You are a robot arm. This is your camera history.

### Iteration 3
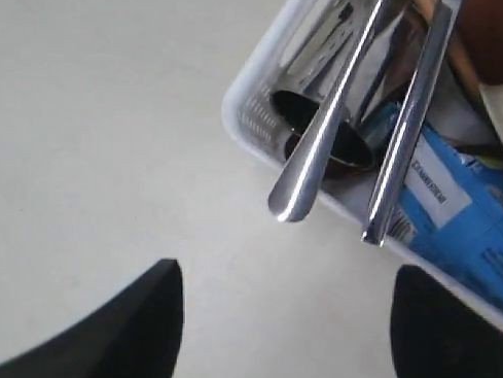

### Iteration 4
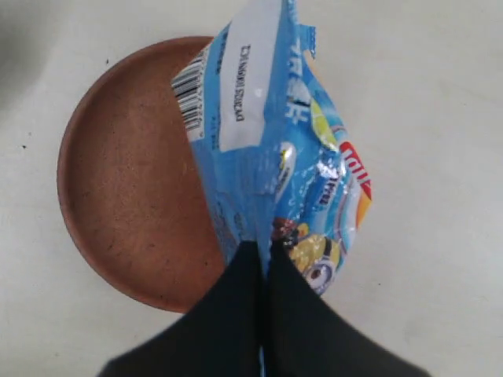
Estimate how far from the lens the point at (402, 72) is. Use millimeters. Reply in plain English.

About 250 millimeters.

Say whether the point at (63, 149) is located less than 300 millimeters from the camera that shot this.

Yes.

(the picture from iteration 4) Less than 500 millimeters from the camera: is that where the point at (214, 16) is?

Yes.

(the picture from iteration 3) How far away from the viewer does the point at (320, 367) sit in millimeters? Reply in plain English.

The depth is 297 millimeters.

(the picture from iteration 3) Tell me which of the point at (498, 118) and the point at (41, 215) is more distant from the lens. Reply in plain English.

The point at (41, 215) is further away.

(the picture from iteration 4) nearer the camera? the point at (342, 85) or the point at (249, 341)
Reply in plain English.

The point at (249, 341), by the look of it.

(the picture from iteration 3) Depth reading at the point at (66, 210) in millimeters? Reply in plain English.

Depth: 326 millimeters.

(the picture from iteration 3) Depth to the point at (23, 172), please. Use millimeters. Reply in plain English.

It's about 332 millimeters away.

